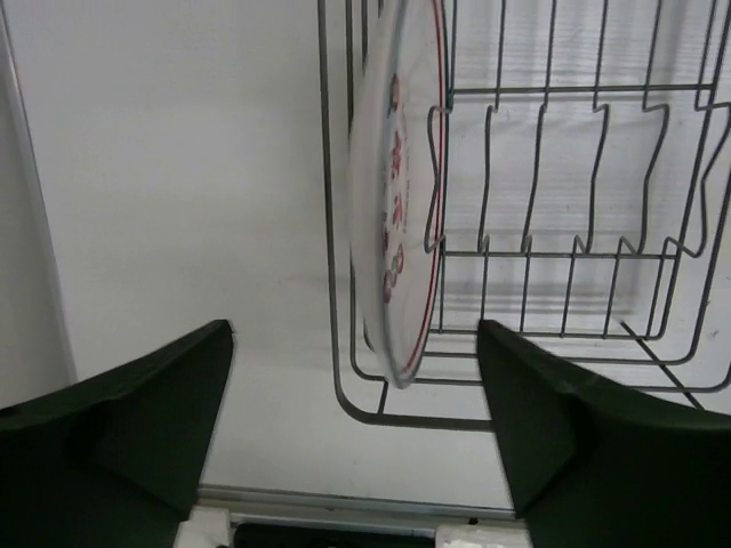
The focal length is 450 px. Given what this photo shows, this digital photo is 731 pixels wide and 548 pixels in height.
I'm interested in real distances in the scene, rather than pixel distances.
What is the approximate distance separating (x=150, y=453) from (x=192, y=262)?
0.293 metres

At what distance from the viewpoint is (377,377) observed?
0.377 meters

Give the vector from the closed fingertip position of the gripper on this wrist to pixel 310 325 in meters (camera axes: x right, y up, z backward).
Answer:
(-0.043, -0.022, -0.222)

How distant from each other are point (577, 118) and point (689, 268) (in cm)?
14.1

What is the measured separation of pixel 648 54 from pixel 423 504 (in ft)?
1.312

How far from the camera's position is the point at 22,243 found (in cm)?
38.0

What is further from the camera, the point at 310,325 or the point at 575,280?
the point at 310,325

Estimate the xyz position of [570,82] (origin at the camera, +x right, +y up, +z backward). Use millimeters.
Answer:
(137, 134, -301)

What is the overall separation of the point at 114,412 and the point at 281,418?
33.6 cm

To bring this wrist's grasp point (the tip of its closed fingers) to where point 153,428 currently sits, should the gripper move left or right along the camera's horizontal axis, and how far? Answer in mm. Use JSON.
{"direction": "left", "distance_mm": 41}

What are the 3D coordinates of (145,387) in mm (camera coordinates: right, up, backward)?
(-47, -22, -93)

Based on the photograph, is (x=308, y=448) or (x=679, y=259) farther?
(x=308, y=448)

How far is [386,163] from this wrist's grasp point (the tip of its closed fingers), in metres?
0.055

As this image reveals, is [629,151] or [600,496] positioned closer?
[600,496]

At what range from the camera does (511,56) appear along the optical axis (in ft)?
0.983

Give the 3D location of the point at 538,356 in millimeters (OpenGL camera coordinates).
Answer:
(40, -18, -104)

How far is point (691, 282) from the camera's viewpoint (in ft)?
1.086

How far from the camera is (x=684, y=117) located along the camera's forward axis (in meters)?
0.300

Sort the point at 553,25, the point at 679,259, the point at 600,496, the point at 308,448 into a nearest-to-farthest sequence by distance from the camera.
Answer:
the point at 600,496 < the point at 553,25 < the point at 679,259 < the point at 308,448

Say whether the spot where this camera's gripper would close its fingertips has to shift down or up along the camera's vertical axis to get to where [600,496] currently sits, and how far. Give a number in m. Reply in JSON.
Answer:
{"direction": "down", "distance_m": 0.018}

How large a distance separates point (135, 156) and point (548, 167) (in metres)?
0.312

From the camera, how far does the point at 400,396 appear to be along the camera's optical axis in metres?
0.382

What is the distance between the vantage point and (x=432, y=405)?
382 mm

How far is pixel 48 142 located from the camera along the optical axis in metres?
0.349

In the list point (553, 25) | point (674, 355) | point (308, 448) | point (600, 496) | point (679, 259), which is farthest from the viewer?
point (308, 448)

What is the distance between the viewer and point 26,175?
0.360 m

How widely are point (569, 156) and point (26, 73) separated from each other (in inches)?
16.04
